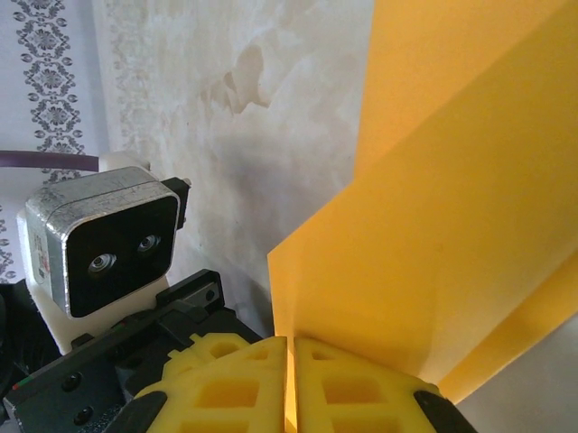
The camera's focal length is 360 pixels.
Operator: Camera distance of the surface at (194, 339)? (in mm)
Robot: approx. 140 mm
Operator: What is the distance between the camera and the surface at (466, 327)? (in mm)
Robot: approx. 75 mm
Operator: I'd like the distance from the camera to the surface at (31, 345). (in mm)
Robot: approx. 172 mm
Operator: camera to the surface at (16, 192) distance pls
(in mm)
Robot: approx. 586 mm
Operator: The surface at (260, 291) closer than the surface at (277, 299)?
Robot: no
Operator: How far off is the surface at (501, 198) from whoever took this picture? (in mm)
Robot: approx. 64 mm
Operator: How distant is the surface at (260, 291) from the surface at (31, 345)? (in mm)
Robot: approx. 115 mm
